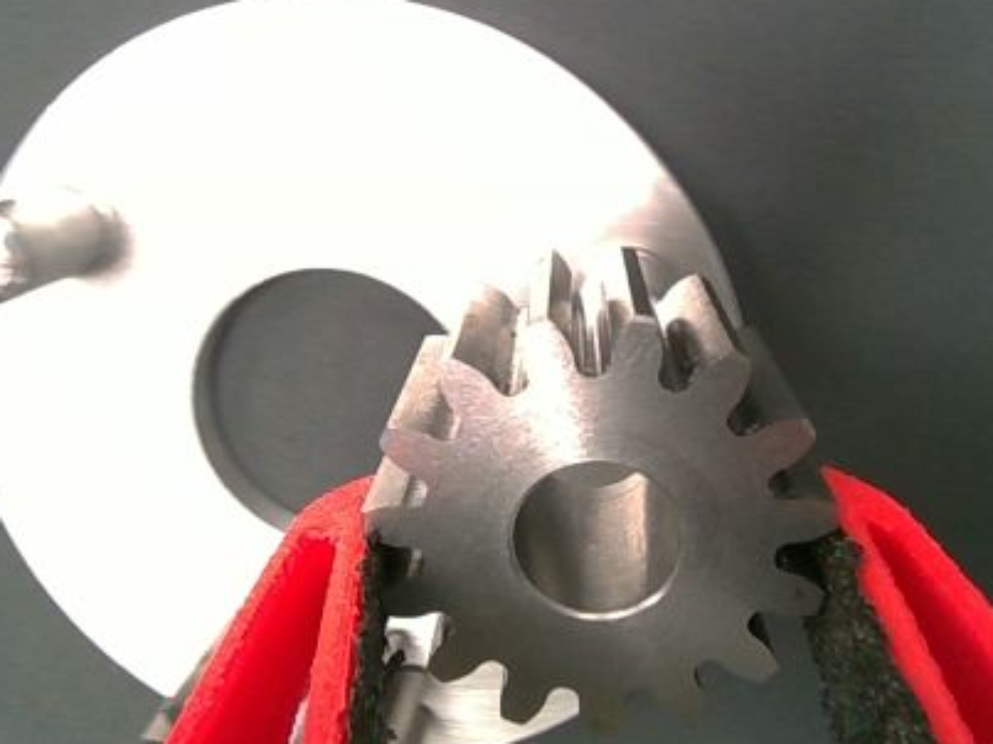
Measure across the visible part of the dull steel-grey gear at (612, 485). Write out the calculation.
True span ≈ 3.7 cm
Edge pixels: (391, 544), (810, 433)
Apparent span = √((810 − 391)² + (544 − 433)²) = 433 px
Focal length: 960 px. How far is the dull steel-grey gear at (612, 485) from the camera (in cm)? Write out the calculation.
Distance = focal length × true span ÷ apparent span = 960 × 3.7 ÷ 433 = 8.2 cm
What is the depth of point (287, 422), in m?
0.17
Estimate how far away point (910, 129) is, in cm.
14.3
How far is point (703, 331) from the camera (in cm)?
8.4
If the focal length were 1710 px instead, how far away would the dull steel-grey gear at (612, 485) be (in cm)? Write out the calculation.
Distance = focal length × true span ÷ apparent span = 1710 × 3.7 ÷ 433 = 14.6 cm
